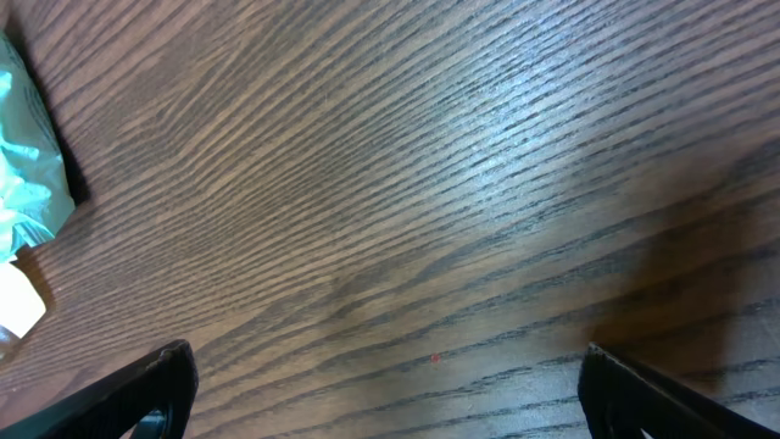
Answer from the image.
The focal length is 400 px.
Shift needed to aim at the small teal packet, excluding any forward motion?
You'd go 16.0 cm left and 0.4 cm up.
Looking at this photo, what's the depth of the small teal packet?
17.8 cm or so.
